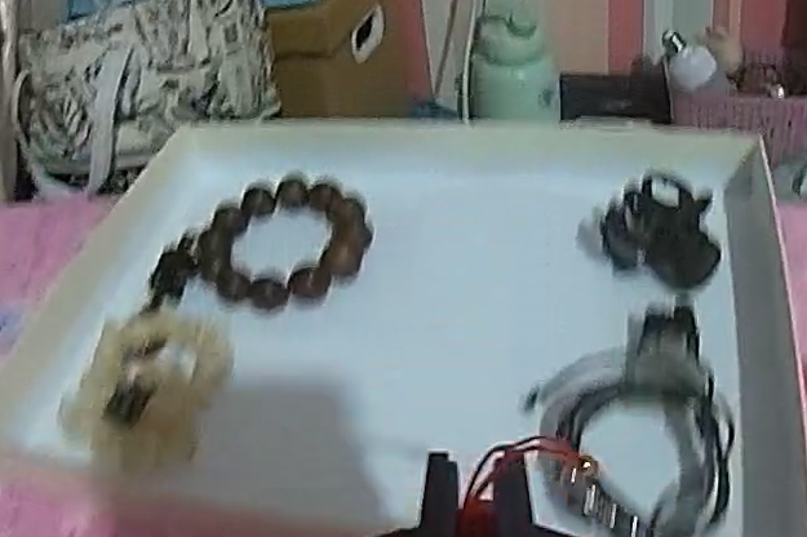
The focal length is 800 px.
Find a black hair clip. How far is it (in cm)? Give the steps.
Location: (650, 225)
Opposite edges: (605, 209), (719, 248)
Span in pixels = √((719 − 605)² + (248 − 209)²) = 120 px
True span ≈ 5.5 cm
Depth = focal length × true span / span in pixels = 800 × 5.5 / 120 = 36.7 cm
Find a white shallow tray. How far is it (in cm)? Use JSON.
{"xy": [484, 283], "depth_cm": 37.4}
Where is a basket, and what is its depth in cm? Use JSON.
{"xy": [786, 114], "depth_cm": 89.7}
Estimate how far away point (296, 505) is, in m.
0.291
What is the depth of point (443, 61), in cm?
107.4
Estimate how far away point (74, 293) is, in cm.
35.9
